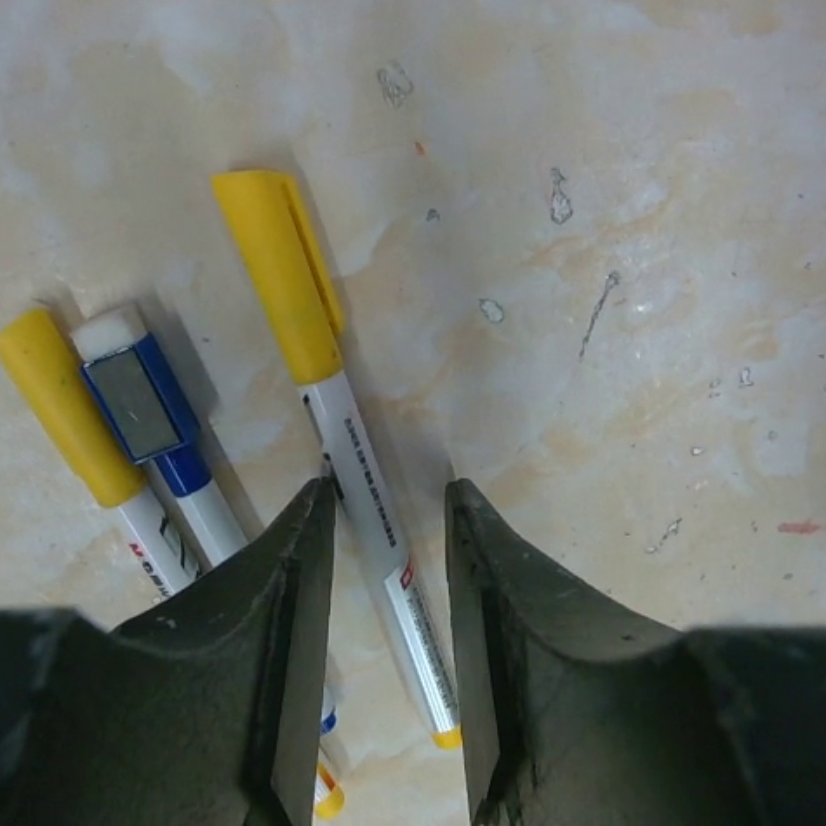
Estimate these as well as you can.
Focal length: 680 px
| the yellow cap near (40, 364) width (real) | 1.2 cm |
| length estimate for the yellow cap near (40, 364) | 4.1 cm |
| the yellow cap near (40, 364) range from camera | 13.0 cm |
